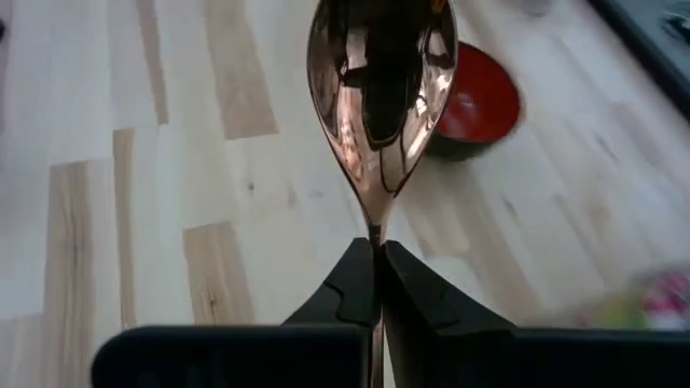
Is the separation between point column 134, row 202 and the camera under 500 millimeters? yes
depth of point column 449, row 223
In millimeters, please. 304 millimeters
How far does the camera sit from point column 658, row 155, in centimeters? 38.9 centimeters
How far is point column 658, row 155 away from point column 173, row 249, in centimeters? 50.1 centimeters
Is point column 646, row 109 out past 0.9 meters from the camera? no
